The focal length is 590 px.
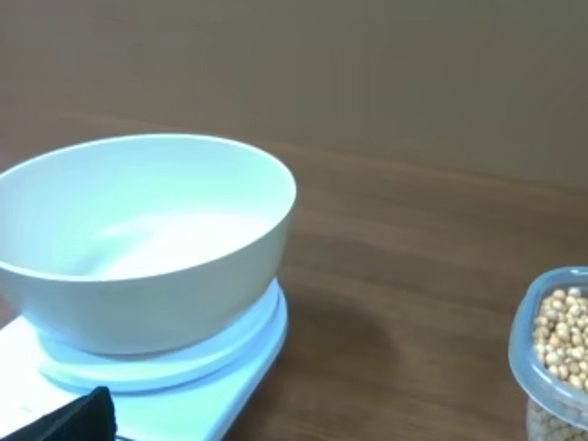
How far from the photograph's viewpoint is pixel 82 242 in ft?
1.30

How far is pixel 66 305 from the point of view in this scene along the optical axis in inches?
11.19

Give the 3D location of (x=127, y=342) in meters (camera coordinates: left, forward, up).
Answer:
(0.077, 0.300, -0.058)

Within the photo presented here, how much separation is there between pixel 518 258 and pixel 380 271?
0.12 meters

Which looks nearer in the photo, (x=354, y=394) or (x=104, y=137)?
(x=354, y=394)

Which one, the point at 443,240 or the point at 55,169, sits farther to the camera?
the point at 443,240

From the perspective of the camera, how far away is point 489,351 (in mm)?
366

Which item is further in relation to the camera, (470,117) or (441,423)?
(470,117)

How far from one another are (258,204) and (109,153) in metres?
0.10

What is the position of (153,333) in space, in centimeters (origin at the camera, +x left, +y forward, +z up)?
(6.5, 29.9, -5.4)

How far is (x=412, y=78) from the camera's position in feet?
1.94

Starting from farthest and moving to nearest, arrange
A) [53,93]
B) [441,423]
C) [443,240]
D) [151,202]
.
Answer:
[53,93]
[443,240]
[151,202]
[441,423]

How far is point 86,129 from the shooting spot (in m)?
0.72

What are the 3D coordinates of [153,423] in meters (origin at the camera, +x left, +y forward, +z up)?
(0.066, 0.302, -0.098)

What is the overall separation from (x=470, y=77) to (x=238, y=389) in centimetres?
39.3

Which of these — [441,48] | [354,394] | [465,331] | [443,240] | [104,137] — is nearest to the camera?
[354,394]

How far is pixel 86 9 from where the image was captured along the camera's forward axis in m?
0.72

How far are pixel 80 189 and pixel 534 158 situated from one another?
1.377 ft

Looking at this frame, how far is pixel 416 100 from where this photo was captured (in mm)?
600

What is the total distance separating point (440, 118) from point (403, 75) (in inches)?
2.31

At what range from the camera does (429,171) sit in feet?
2.00

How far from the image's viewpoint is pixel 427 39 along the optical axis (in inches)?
22.27
